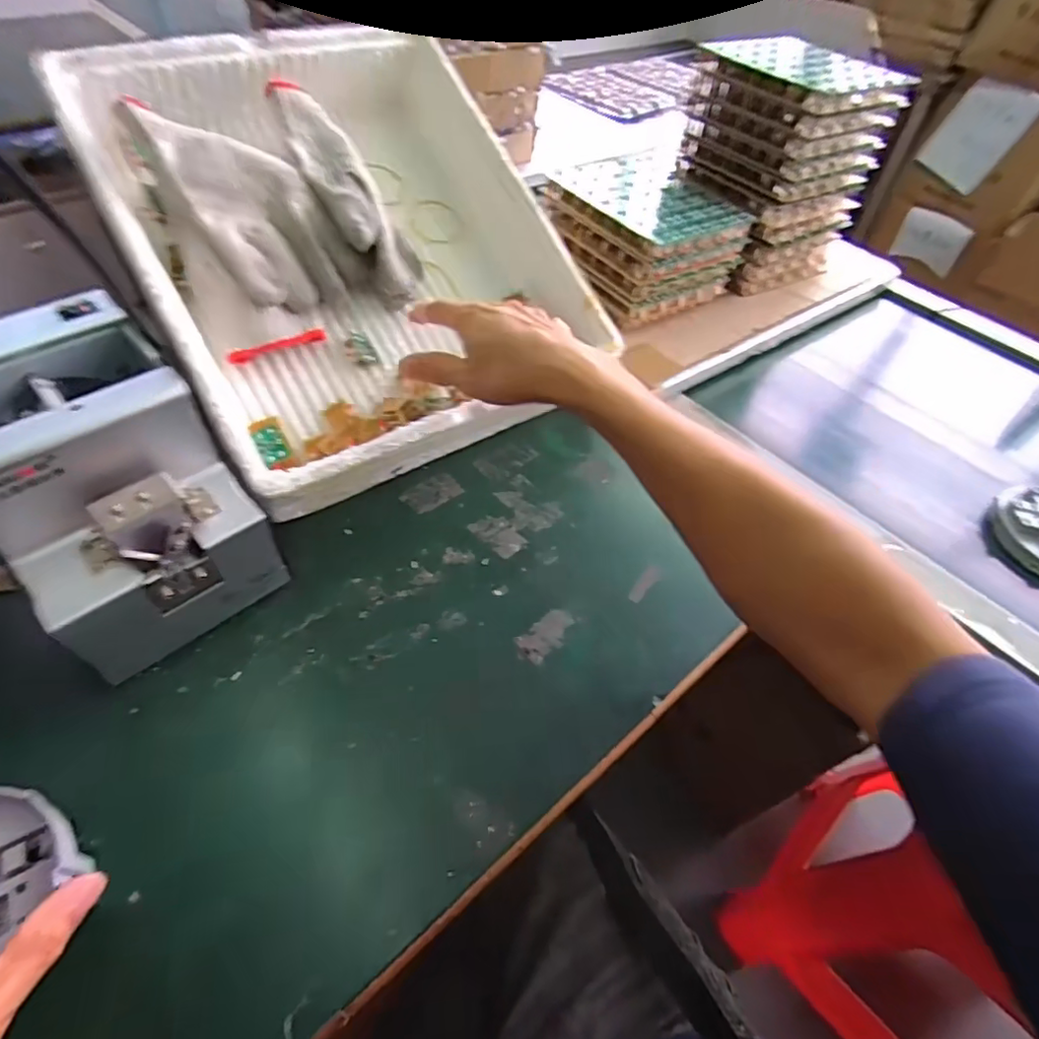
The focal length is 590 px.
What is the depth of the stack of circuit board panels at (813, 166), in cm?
67.5
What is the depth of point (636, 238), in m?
0.588
